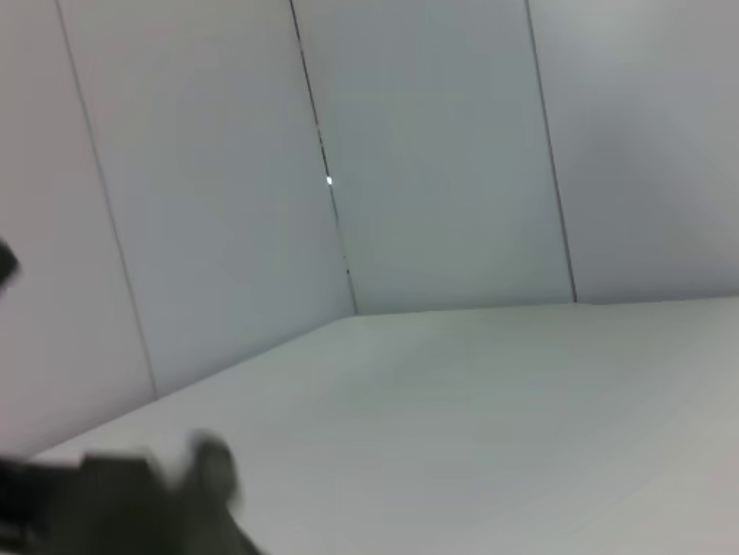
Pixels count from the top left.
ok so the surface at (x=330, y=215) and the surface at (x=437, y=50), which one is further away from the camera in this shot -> surface at (x=330, y=215)
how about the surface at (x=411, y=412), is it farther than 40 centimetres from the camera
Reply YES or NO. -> YES.
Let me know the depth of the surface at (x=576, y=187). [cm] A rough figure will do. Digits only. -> 110
